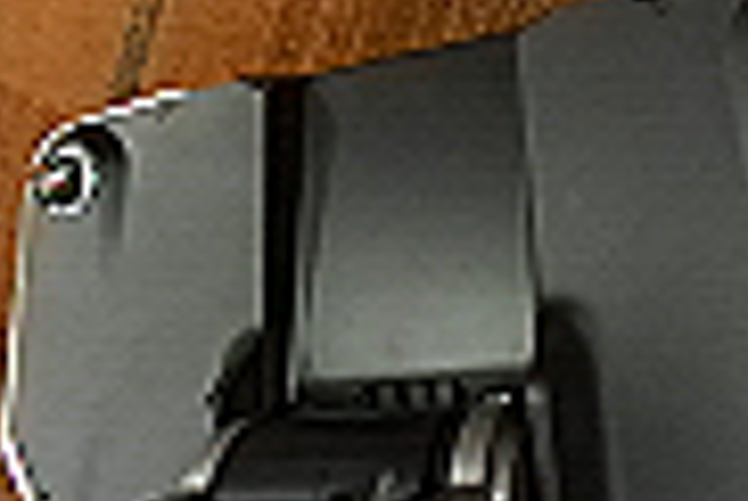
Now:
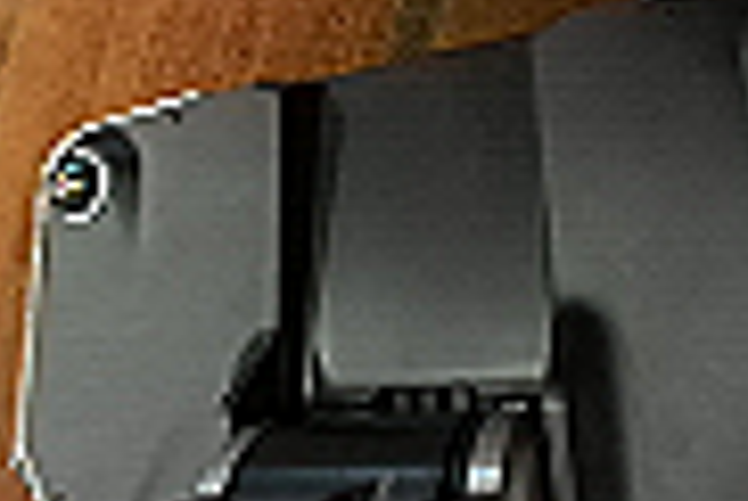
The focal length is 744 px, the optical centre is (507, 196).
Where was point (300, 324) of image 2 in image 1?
[284, 322]
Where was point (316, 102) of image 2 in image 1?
[300, 100]
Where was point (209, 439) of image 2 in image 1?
[192, 437]
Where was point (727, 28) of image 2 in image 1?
[712, 23]
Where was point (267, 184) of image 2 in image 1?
[251, 180]
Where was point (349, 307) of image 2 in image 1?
[335, 303]
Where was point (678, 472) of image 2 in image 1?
[661, 464]
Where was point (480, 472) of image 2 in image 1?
[464, 464]
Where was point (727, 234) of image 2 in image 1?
[710, 229]
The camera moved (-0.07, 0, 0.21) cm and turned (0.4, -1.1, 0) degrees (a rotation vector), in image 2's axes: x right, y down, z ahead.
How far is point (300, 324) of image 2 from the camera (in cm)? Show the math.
In image 1: (284, 322)
Lens distortion: small
Corrected for the turn = (284, 322) rotated by (-0.4, 1.1, 0) degrees = (299, 327)
Shift in y = 327 - 324 = 3 px, too small to triangulate
Depth by eye ≈ 50.6 cm
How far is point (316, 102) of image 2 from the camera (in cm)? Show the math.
In image 1: (300, 100)
Lens distortion: small
Corrected for the turn = (300, 100) rotated by (-0.4, 1.1, 0) degrees = (315, 106)
Shift in y = 106 - 102 = 4 px, too small to triangulate
Depth by eye ≈ 54.0 cm
